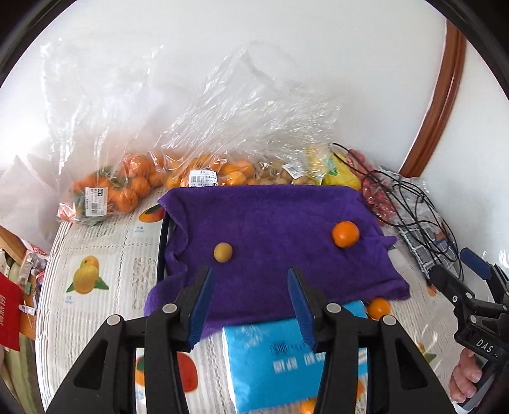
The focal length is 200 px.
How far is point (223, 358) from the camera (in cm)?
17.9
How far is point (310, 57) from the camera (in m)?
0.258
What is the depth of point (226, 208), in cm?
31.4
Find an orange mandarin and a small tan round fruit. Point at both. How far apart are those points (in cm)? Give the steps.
Orange mandarin: at (345, 234), depth ≈ 27.0 cm
Small tan round fruit: at (222, 252), depth ≈ 24.4 cm
Difference in the image plane ≈ 17.9 cm
Depth difference = 27.0 − 24.4 = 2.6 cm
Straight-line distance = √(difference in the image plane² + depth difference²) = √(17.9² + 2.6²) = 18.1 cm
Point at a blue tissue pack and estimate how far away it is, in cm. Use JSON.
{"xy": [286, 356], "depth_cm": 13.9}
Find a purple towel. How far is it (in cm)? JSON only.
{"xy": [280, 235], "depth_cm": 29.5}
